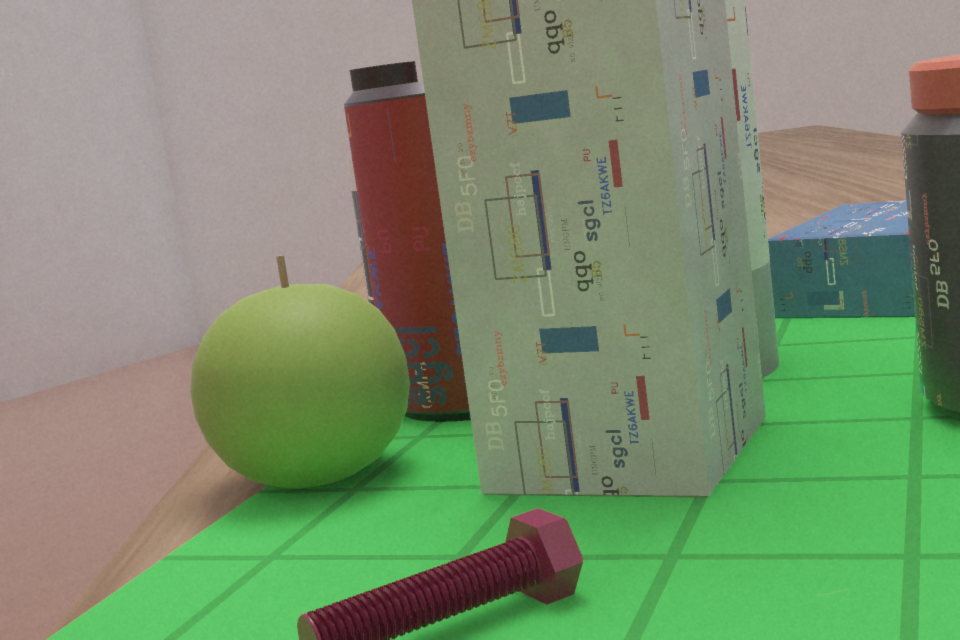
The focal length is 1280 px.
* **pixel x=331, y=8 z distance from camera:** 377.8 centimetres
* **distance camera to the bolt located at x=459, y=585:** 28.2 centimetres
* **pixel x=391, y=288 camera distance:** 46.2 centimetres
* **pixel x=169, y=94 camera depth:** 437.3 centimetres
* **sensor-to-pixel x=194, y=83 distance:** 427.2 centimetres
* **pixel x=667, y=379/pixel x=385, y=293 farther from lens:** pixel x=385, y=293
